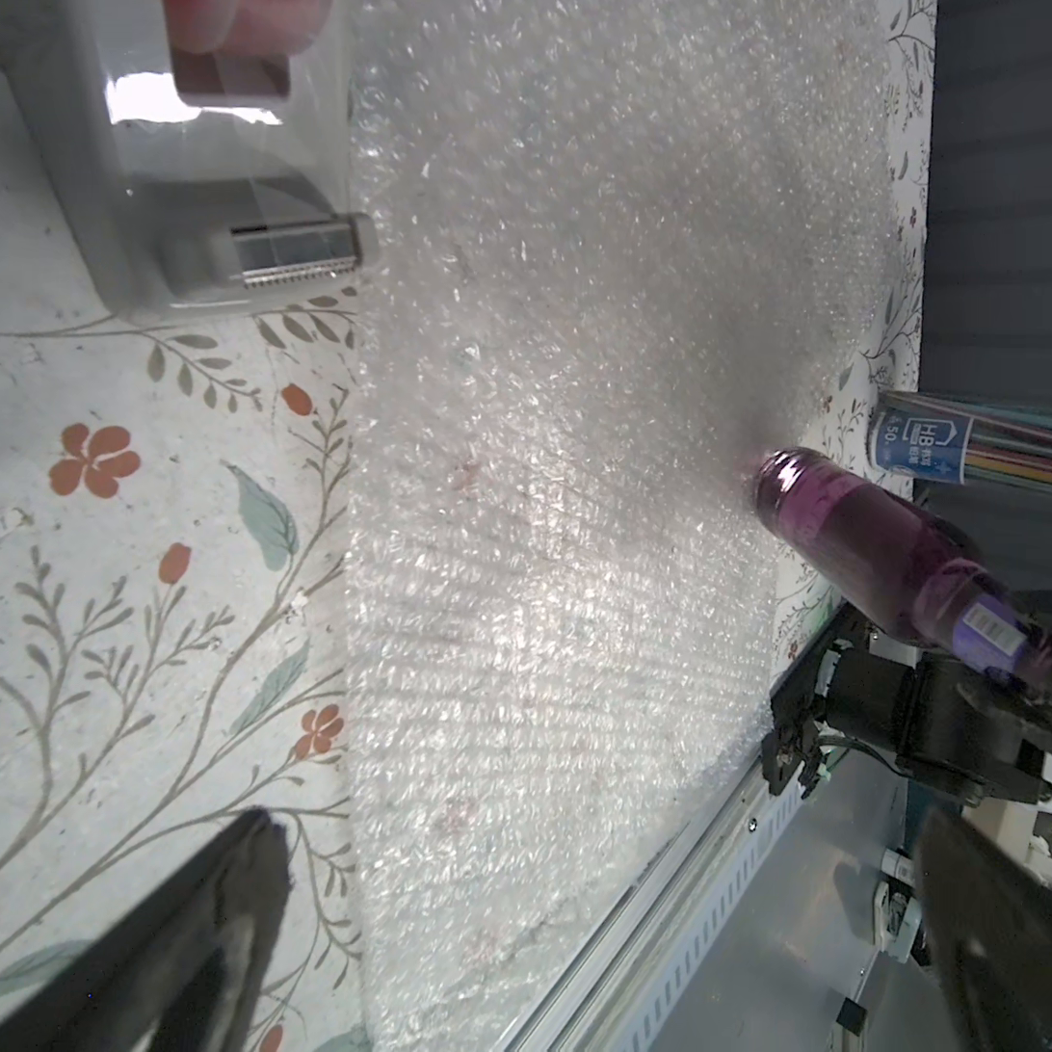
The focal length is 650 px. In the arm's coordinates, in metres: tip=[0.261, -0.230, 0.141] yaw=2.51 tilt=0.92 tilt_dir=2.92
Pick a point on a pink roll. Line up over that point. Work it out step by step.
Pink roll: at (244, 6)
Going straight down, the gripper lands at: (238, 628)
Gap right in the image ~ -0.011 m
Gap up in the image ~ 0.125 m
Image right, in the arm's axes = (cos(yaw), sin(yaw)) = (cos(2.51), sin(2.51)) = (-0.807, 0.590)
Image up, in the arm's axes = (-sin(yaw), cos(yaw)) = (-0.590, -0.807)
Move = gap right * image right + gap up * image up = -0.011 * (-0.807, 0.590) + 0.125 * (-0.590, -0.807) = (-0.065, -0.107) m
Target = tip + move = (0.261, -0.230) + (-0.065, -0.107) = (0.196, -0.337) m
Length of the move = sqrt((-0.065)**2 + (-0.107)**2) = 0.125 m
Lined up before moving (within 0.02 m)? 0.125 >= 0.02, so no
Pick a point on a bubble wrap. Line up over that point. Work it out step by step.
Bubble wrap: at (623, 178)
Going straight down, the gripper lands at: (238, 628)
Gap right in the image ~ 0.158 m
Gap up in the image ~ 0.138 m
Image right, in the arm's axes = (cos(yaw), sin(yaw)) = (cos(2.51), sin(2.51)) = (-0.807, 0.590)
Image up, in the arm's axes = (-sin(yaw), cos(yaw)) = (-0.590, -0.807)
Move = gap right * image right + gap up * image up = 0.158 * (-0.807, 0.590) + 0.138 * (-0.590, -0.807) = (-0.209, -0.018) m
Target = tip + move = (0.261, -0.230) + (-0.209, -0.018) = (0.052, -0.248) m
Length of the move = sqrt((-0.209)**2 + (-0.018)**2) = 0.210 m
Lined up before moving (within 0.02 m)? 0.210 >= 0.02, so no
